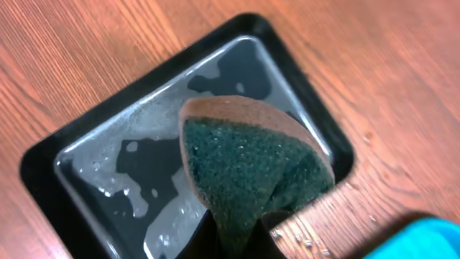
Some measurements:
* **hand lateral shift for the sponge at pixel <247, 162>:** right: 0.6 centimeters
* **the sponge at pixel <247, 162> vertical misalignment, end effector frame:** up: 3.0 centimeters
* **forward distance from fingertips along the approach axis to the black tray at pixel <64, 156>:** 13.7 centimeters
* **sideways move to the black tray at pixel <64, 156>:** left: 17.5 centimeters
